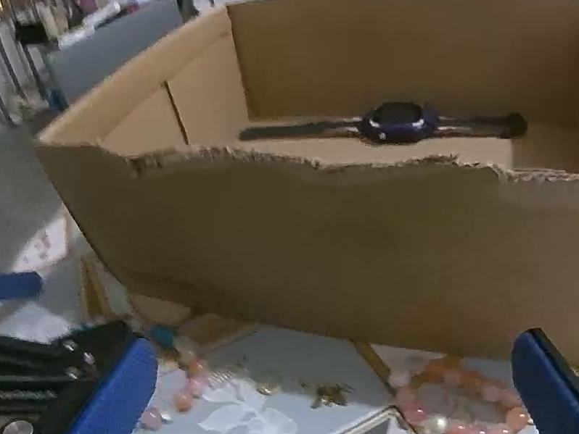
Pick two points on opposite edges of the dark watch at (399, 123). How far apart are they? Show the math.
Actual size ≈ 20.9 cm
Edge pixels: (296, 123), (526, 123)
Size in pixels = 526 - 296 = 230 px
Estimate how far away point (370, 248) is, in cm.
16.7
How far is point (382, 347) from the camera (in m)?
0.220
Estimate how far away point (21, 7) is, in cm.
189.7
